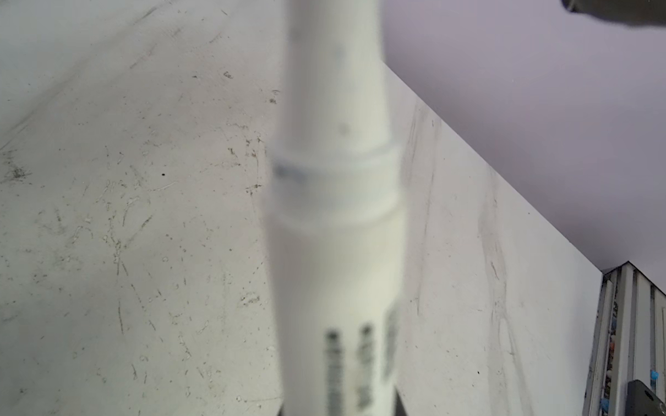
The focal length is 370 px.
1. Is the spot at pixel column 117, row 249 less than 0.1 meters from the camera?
no
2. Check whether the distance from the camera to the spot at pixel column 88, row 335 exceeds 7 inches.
yes
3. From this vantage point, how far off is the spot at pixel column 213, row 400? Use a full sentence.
In camera coordinates, the spot at pixel column 213, row 400 has a depth of 241 millimeters.
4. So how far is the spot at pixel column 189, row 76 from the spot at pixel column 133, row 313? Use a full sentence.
The distance separating the spot at pixel column 189, row 76 and the spot at pixel column 133, row 313 is roughly 236 millimeters.
